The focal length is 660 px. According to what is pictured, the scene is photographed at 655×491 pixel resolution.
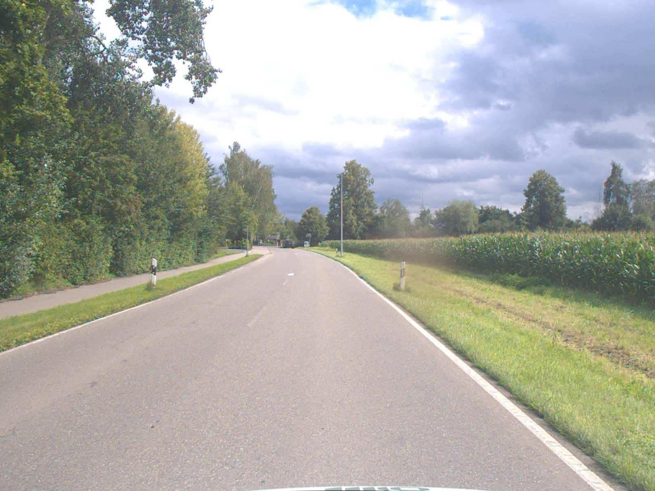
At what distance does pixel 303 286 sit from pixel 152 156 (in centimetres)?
1566

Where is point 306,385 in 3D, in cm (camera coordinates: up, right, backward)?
(-141, -22, -699)

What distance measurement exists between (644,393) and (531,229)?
26058 millimetres

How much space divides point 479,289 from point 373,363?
1570 centimetres

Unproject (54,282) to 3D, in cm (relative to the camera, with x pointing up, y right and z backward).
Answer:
(-136, -1045, -2560)

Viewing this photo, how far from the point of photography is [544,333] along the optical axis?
1179 cm

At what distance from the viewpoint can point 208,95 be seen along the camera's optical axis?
99.9 feet

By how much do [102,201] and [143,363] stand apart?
910 inches

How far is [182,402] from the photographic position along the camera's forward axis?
6.30 meters

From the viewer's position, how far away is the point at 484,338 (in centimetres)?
1019

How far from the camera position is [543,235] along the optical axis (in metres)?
26.5

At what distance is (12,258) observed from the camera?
20826 millimetres

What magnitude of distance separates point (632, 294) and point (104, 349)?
596 inches

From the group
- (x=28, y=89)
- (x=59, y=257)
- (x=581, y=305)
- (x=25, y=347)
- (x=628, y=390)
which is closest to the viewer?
(x=628, y=390)

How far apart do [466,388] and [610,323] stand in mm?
8930

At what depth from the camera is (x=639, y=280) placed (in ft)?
59.5

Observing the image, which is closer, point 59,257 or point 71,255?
point 59,257

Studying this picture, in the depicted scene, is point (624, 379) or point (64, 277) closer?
point (624, 379)

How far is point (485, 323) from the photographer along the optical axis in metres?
13.4

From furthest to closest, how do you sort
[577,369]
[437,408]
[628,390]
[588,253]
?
[588,253] → [577,369] → [628,390] → [437,408]

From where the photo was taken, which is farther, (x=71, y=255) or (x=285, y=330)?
(x=71, y=255)

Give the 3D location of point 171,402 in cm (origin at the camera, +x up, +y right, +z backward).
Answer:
(-143, -149, -638)

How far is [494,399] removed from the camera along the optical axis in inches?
258
